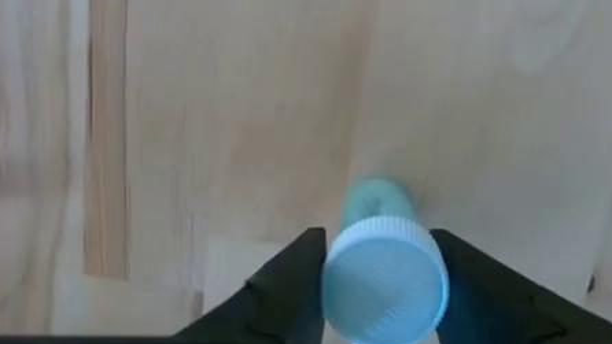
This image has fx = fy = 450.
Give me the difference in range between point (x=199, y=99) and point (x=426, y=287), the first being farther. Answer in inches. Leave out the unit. 2.5
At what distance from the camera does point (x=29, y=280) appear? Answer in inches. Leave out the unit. 6.4
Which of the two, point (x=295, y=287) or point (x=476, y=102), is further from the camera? point (x=476, y=102)
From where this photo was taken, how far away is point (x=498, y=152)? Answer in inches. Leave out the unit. 5.4
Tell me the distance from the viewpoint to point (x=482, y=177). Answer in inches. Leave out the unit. 5.5
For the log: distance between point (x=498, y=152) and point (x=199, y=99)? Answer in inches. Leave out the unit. 3.8
